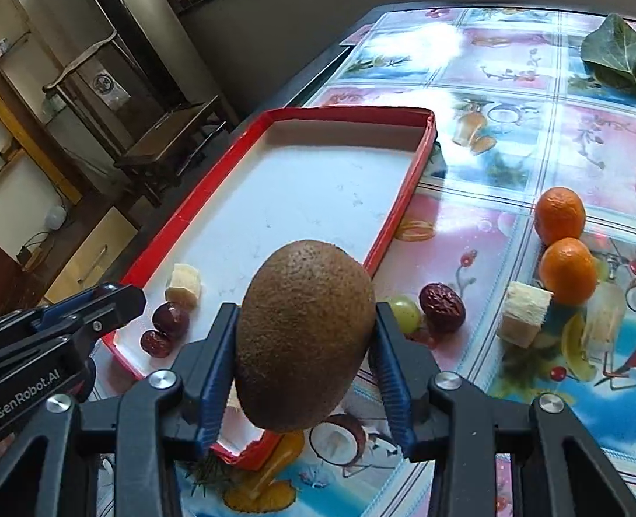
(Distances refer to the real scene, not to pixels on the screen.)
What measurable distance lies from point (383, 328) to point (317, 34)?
1.542 m

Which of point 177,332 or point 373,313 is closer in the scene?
point 373,313

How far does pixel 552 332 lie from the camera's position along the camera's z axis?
162mm

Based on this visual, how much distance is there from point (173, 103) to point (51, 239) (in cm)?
99.4

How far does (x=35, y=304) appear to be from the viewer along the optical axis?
1.227 metres

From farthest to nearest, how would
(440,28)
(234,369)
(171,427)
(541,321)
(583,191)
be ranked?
(440,28), (583,191), (541,321), (234,369), (171,427)

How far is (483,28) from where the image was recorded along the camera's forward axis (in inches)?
13.90

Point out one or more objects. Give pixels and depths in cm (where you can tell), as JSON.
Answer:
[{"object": "green grape", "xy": [405, 313]}, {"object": "brown kiwi", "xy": [304, 334], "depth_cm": 8.6}, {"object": "red date", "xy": [443, 299], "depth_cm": 18.4}]

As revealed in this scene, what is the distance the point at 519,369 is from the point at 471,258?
0.077m

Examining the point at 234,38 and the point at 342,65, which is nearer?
the point at 342,65

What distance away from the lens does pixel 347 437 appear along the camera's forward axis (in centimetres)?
17.5

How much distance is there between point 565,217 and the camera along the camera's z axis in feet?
0.538

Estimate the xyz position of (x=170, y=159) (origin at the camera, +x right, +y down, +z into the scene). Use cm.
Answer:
(-54.9, -36.1, 122.0)

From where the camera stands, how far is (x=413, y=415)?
6.8 cm

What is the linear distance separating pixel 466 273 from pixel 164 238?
254mm

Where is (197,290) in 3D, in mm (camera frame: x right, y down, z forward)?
(-92, 25, 264)

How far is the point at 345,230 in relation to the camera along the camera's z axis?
0.848 ft

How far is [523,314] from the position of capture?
0.150m
